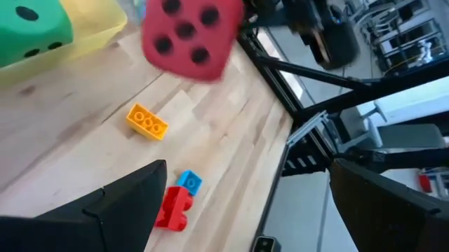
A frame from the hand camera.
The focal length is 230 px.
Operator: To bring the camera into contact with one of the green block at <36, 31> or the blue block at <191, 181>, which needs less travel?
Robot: the green block
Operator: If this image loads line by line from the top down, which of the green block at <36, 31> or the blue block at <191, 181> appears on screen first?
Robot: the green block
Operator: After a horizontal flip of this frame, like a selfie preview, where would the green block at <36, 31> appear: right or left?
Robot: right
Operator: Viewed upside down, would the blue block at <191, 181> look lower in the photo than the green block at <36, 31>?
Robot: no
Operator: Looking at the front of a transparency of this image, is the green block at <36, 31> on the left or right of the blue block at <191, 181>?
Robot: left
